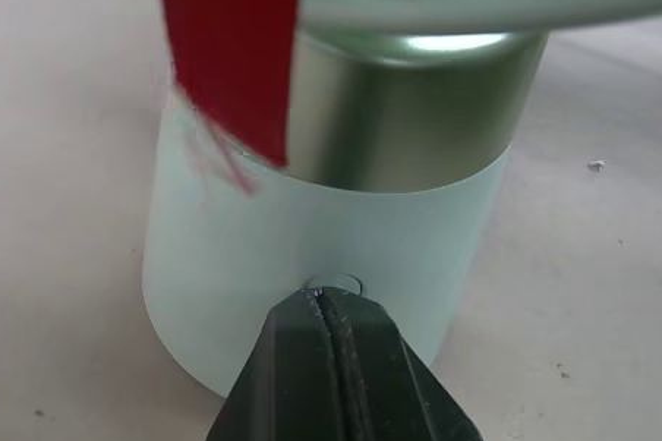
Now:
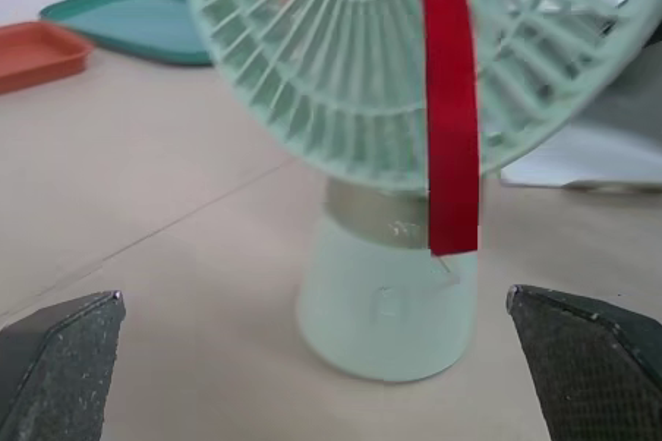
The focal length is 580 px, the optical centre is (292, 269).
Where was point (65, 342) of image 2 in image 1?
on the gripper
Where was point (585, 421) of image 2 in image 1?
on the gripper
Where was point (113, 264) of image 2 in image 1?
out of view
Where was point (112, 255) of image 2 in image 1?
out of view
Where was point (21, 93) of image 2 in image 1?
out of view
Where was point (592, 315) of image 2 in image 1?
on the gripper
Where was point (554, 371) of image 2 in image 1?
on the gripper
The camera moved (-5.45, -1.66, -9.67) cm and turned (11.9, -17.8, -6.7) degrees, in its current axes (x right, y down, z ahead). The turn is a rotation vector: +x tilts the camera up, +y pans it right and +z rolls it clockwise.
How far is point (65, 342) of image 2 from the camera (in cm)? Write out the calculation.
Same point in image 1: it moves with the camera, so can't triangulate
Depth ≈ 7.6 cm
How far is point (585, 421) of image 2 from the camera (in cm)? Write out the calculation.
Same point in image 1: it moves with the camera, so can't triangulate
Depth ≈ 7.9 cm
